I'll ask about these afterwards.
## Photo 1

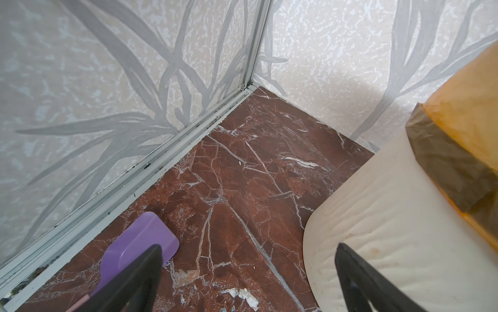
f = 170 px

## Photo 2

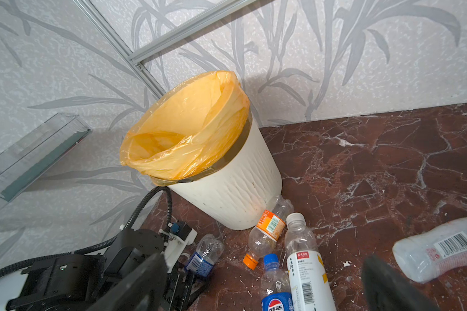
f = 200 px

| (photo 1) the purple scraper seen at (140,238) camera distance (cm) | 23 |
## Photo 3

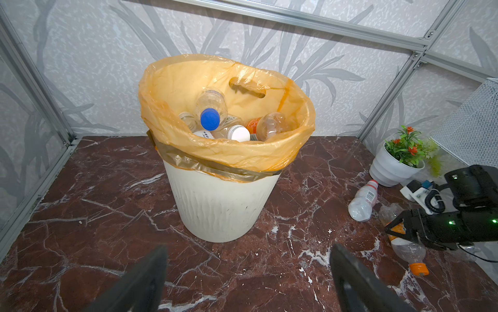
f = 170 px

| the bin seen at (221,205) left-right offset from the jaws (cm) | 4 to the left |
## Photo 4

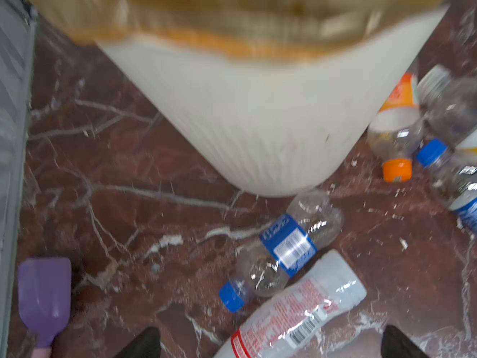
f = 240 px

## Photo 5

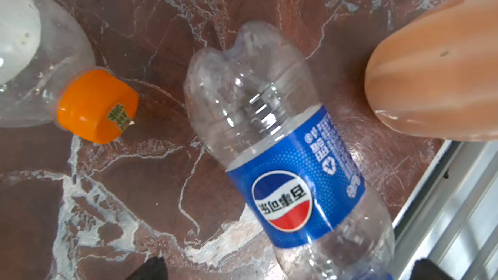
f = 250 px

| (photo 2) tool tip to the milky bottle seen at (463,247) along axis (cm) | 13 |
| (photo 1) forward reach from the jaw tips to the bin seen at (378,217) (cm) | 6 |
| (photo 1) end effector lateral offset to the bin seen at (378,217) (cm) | 13 to the right |
